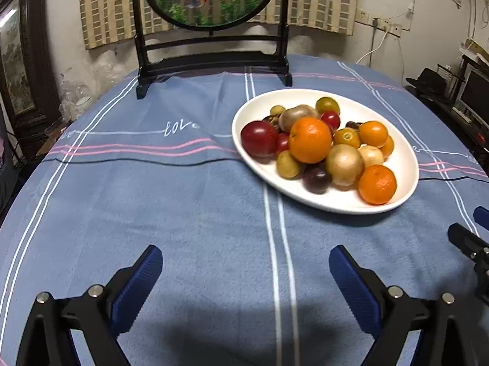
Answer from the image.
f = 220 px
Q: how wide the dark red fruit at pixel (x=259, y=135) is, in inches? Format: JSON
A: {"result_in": 1.5}
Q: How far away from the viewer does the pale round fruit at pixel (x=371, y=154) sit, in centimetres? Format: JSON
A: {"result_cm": 21.4}
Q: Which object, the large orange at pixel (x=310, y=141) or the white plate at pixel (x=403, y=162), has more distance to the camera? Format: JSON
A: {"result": "white plate"}
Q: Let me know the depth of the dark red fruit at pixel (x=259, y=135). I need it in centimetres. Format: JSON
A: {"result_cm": 21.6}
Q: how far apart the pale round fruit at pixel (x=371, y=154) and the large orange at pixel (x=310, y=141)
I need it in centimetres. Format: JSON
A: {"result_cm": 8.9}
